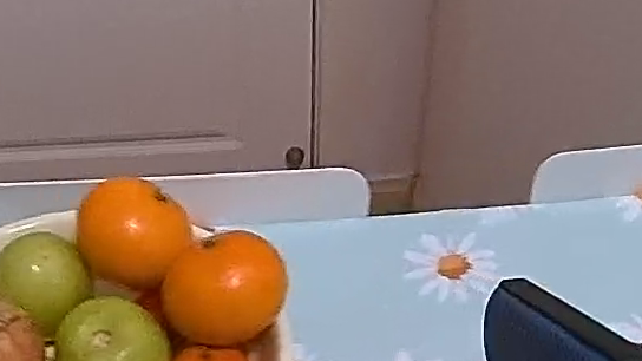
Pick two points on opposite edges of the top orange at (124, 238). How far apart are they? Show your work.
Real size: about 5.4 cm
Edge pixels: (94, 278), (161, 191)
Size in pixels = sqrt((161 - 94)^2 + (278 - 191)^2) = 110 px
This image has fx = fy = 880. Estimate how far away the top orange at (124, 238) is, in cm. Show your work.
Distance = focal length * real size / size in pixels = 880 * 5.4 / 110 = 43.2 cm
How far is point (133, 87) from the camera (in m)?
1.478
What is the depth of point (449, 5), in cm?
131.2
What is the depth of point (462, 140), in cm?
128.6
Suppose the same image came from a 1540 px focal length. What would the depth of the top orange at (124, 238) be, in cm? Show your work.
Distance = focal length * real size / size in pixels = 1540 * 5.4 / 110 = 75.6 cm
